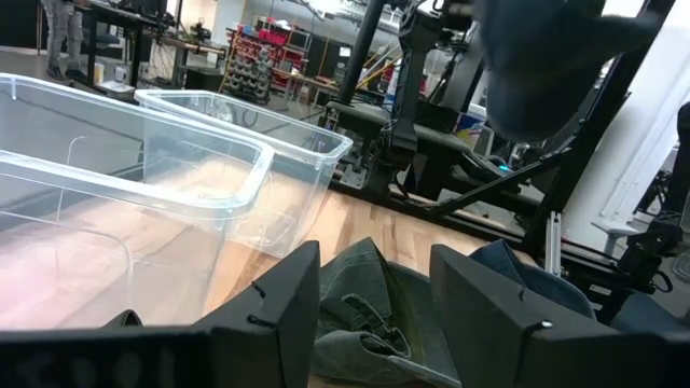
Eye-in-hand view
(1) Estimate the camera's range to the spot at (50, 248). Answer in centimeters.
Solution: 24 cm.
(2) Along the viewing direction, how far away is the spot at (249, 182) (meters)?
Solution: 0.29 m.
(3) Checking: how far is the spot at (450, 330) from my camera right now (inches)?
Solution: 4 in.
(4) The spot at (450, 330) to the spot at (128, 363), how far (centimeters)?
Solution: 7 cm.
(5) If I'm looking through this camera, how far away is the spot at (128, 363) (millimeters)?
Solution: 36 mm.
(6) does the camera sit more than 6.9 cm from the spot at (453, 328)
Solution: Yes.
